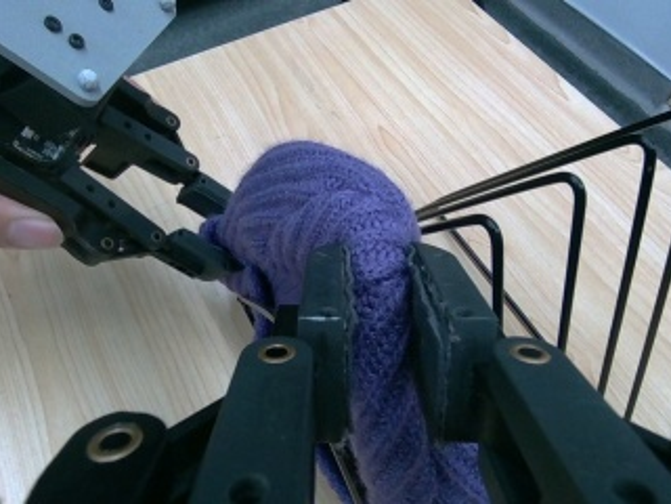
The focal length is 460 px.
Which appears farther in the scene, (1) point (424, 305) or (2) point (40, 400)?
(2) point (40, 400)

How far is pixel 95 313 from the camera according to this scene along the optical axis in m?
0.30

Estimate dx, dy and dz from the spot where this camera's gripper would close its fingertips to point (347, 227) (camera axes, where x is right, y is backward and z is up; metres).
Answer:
(-0.007, -0.004, 0.015)

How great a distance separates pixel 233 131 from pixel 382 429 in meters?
0.33

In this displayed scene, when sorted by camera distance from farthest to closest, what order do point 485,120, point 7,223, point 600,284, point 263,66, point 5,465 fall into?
point 263,66 > point 485,120 > point 600,284 > point 5,465 > point 7,223

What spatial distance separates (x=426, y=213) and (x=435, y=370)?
26.2 cm

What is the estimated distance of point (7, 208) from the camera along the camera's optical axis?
6.59 inches

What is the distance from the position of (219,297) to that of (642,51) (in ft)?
4.54

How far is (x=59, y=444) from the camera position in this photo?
25.7 centimetres

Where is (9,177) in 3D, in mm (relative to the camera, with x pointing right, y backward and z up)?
(-117, -163, 27)

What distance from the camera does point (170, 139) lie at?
0.23 m

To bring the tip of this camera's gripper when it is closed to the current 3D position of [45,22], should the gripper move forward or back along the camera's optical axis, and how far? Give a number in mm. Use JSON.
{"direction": "forward", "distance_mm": 25}

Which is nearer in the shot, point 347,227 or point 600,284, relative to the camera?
point 347,227

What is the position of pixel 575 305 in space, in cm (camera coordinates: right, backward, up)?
(16.2, -30.4, -3.6)

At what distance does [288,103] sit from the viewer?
390mm

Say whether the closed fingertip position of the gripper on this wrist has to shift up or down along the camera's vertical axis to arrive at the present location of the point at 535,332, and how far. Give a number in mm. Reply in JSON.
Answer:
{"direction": "down", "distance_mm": 43}

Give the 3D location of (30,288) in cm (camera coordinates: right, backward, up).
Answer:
(-20.4, -30.3, -2.5)

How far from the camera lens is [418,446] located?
9.5 centimetres

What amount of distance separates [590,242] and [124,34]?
316 millimetres

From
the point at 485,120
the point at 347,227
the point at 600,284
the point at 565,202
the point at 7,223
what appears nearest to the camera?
the point at 347,227

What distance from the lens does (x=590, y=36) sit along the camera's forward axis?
1.29m

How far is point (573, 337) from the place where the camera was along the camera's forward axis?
29.3cm

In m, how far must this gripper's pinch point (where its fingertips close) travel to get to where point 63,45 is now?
0.12

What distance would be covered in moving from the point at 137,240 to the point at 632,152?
1.239 feet

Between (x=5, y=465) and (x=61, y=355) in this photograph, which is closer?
(x=5, y=465)

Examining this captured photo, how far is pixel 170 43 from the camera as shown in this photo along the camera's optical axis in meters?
1.31

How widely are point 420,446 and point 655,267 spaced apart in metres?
0.31
